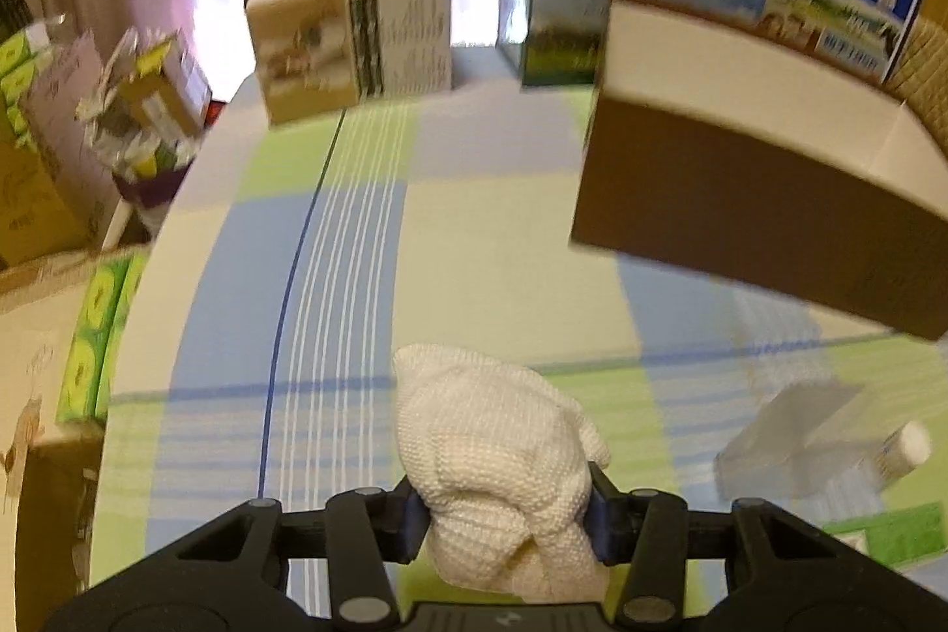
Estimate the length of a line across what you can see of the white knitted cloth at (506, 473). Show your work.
Actual span ≈ 4.9 cm
Edges: (405, 473), (589, 473)
Apparent span = 589 - 405 = 184 px
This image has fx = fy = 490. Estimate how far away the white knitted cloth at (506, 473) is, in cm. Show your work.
Distance = focal length * actual span / apparent span = 490 * 4.9 / 184 = 13.0 cm
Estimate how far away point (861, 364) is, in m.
0.295
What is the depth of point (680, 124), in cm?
23.2
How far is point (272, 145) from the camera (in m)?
0.385
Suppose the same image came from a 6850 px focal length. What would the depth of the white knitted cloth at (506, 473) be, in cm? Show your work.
Distance = focal length * actual span / apparent span = 6850 * 4.9 / 184 = 182.4 cm
